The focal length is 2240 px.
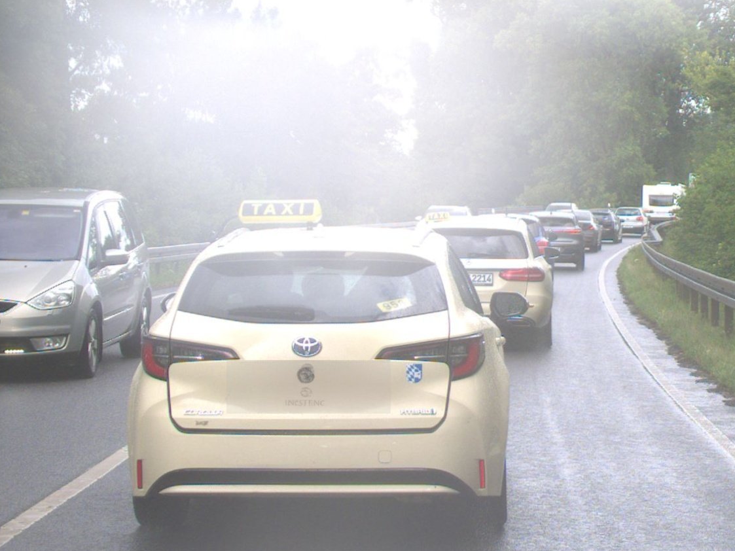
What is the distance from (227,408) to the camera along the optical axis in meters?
9.54

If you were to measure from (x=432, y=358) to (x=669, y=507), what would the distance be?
2.45 m

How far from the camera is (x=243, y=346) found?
9563mm

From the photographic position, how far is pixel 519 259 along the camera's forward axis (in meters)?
24.2

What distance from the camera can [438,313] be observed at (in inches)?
453

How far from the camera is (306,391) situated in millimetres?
9538

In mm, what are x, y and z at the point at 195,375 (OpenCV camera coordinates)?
(-732, 425, 9604)

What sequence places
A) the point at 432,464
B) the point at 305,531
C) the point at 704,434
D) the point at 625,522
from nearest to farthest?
1. the point at 432,464
2. the point at 305,531
3. the point at 625,522
4. the point at 704,434

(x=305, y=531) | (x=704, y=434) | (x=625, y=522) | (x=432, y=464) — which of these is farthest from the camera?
(x=704, y=434)

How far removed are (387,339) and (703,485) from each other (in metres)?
3.49

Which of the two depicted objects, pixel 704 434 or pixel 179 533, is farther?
pixel 704 434

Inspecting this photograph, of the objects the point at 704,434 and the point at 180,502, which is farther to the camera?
the point at 704,434

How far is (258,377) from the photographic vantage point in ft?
31.2

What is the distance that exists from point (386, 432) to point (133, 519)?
4.47 feet

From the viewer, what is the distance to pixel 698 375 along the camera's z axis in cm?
2084

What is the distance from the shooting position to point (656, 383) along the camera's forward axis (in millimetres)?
19935

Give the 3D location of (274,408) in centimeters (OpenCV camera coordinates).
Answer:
(-39, 56, 957)

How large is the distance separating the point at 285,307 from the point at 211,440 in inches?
61.7

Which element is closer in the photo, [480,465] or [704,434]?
[480,465]

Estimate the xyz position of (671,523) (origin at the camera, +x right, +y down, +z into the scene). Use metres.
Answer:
(1.49, 1.21, 11.01)

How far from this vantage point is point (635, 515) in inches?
448

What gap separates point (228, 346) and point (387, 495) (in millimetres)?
935

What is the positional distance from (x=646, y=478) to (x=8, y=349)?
871cm
